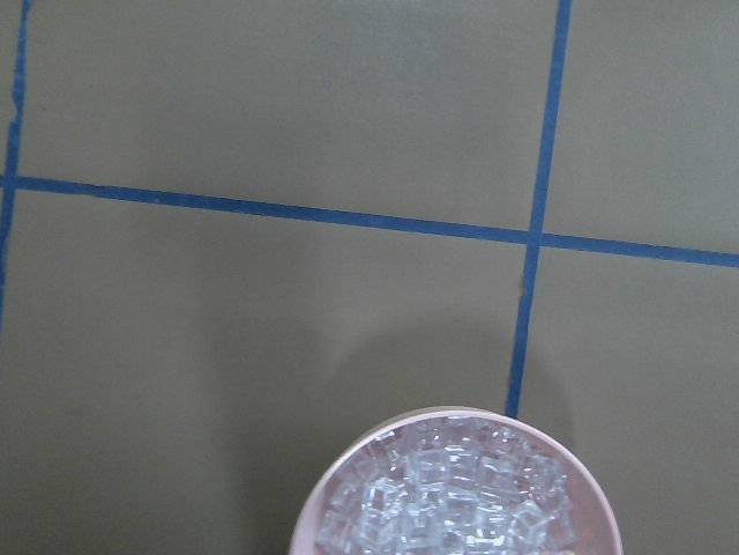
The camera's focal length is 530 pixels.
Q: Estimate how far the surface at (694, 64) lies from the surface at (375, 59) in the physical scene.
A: 24.1 cm.
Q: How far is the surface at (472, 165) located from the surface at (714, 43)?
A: 20.4 cm.
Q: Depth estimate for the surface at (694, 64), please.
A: 40.3 cm.
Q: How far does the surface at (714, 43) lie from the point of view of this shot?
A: 40.2 cm.
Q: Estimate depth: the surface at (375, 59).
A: 40.4 cm.
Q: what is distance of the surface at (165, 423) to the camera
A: 41.5 cm.
